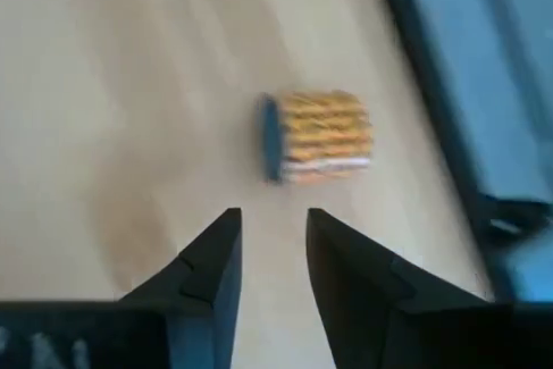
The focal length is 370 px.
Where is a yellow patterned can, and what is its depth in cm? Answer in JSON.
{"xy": [317, 128], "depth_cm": 23.8}
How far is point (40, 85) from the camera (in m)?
0.246
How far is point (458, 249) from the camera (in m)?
0.333
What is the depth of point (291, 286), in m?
0.289
